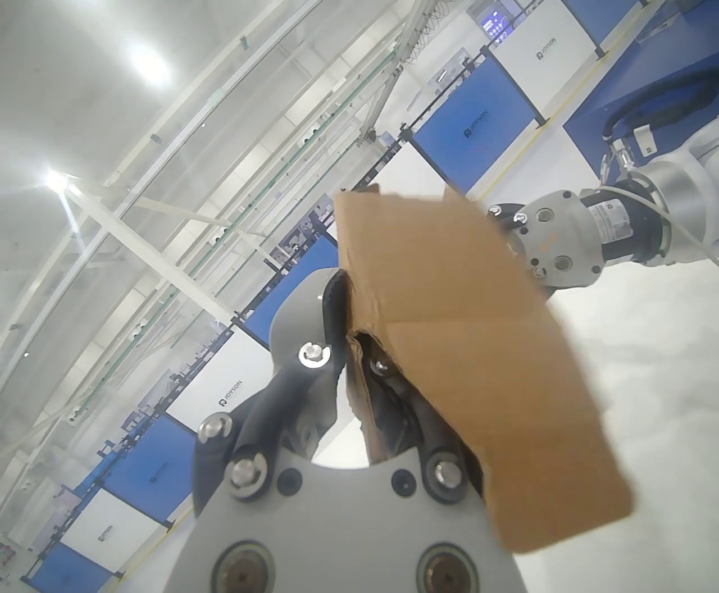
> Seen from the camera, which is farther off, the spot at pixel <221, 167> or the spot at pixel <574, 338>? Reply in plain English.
The spot at pixel <221, 167>, by depth.
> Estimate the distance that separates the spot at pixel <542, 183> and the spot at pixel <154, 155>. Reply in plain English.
Looks like 17.1 feet.
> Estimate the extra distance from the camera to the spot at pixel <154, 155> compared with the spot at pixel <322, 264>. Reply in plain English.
Something like 2.8 feet.
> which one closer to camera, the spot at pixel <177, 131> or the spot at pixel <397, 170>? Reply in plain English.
The spot at pixel <397, 170> is in front.
